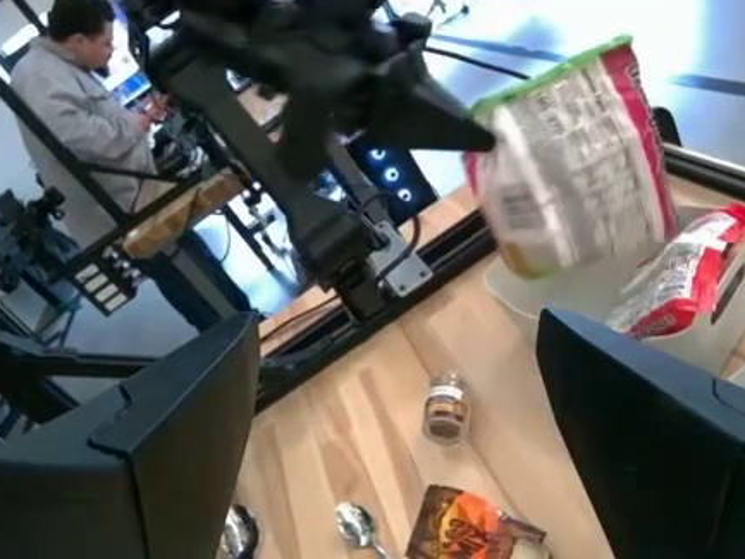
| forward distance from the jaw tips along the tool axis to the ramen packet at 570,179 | 22cm |
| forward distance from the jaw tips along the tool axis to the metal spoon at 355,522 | 27cm |
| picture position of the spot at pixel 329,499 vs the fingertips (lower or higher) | Lower |
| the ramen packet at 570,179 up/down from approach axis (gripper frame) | 2cm down |
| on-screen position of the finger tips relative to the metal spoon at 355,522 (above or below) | Above |
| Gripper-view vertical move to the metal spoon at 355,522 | Down |
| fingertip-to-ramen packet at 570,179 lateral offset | 11cm to the right |
